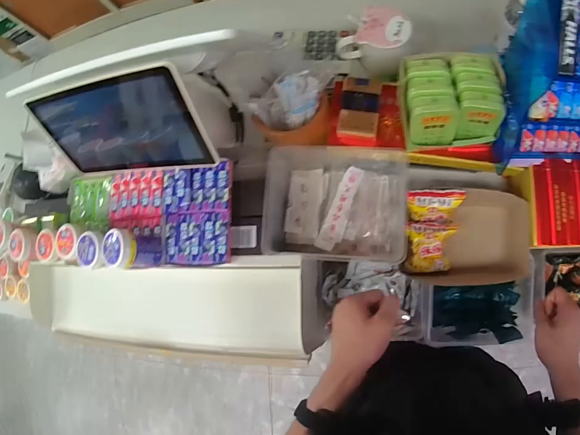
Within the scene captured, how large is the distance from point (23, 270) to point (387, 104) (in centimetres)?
79.6

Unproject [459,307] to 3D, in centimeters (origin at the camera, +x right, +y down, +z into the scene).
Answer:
(30.4, 16.1, 62.1)

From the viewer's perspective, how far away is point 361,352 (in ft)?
1.25

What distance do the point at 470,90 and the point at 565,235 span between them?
257 mm

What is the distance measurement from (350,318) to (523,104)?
31.9 centimetres

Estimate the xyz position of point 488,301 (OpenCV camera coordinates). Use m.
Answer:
(0.362, 0.152, 0.616)

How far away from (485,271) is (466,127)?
27.7cm

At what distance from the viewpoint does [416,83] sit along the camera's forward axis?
42.2 centimetres

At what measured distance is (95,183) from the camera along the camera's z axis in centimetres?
62.6

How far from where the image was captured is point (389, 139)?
508 millimetres

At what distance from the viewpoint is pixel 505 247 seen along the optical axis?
1.871 feet

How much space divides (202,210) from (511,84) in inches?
18.09

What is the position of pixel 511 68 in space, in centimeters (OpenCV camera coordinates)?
(25.9, -18.3, 37.2)

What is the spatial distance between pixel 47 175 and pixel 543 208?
81.5 centimetres

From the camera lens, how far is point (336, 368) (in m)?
0.38

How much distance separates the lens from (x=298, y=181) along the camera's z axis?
60.2cm

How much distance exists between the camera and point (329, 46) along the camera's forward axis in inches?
25.52

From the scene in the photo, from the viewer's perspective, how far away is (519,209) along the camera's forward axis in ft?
1.84
